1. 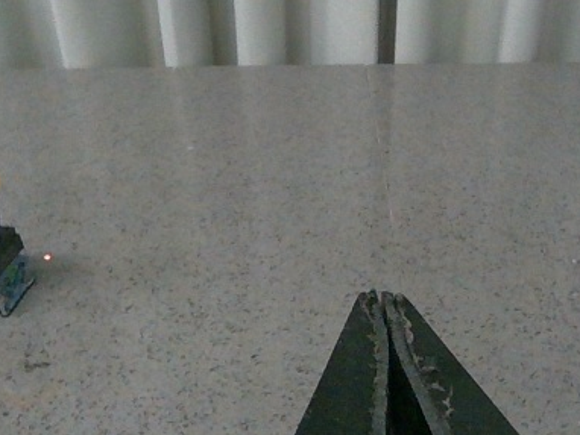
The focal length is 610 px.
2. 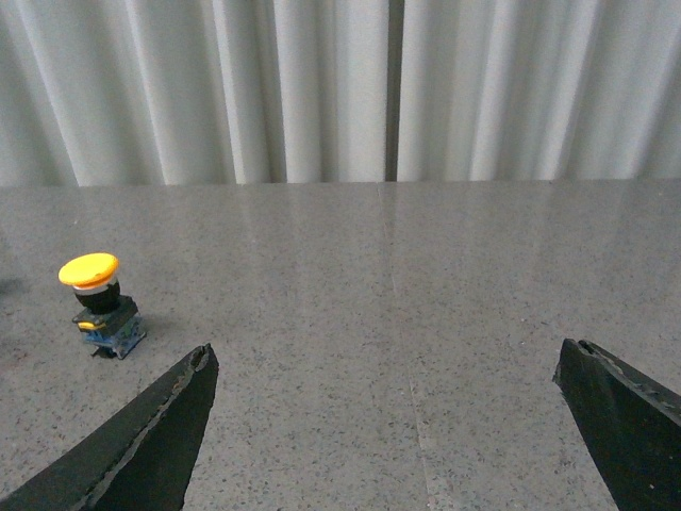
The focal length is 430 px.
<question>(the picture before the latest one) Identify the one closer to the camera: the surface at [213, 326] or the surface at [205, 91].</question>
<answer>surface at [213, 326]</answer>
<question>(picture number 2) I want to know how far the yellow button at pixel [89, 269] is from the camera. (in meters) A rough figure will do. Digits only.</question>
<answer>0.30</answer>
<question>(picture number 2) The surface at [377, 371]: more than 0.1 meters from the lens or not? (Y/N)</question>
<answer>Y.</answer>
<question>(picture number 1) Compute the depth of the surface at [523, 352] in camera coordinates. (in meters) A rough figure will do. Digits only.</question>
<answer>0.31</answer>
